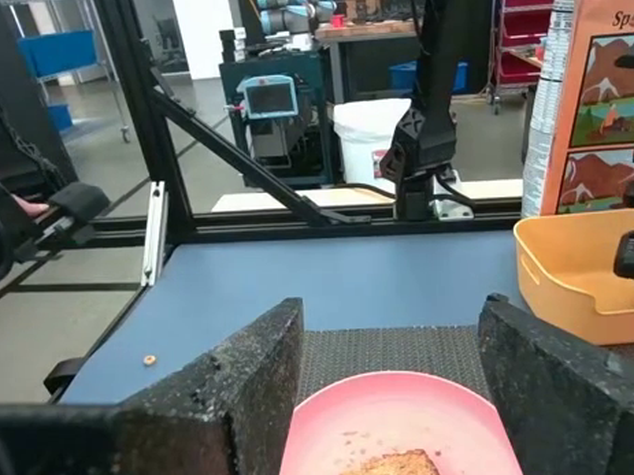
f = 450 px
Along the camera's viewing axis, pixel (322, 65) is 252.9 cm out.
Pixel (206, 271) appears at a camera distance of 61.1 cm.
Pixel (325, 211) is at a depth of 65.6 cm.
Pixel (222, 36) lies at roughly 255.4 cm from the camera.
